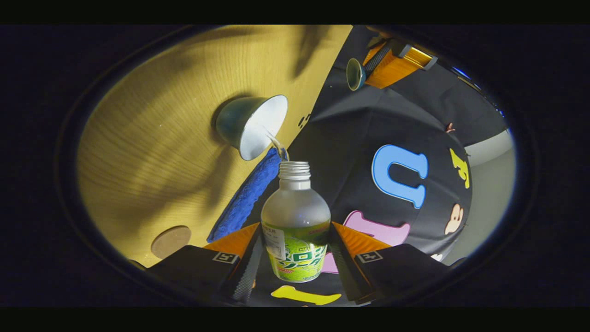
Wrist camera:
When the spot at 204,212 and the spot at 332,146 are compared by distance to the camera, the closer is the spot at 204,212.
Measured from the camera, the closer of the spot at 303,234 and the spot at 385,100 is the spot at 303,234.
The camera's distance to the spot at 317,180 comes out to 54.7 cm.
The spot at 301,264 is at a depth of 10.4 cm.
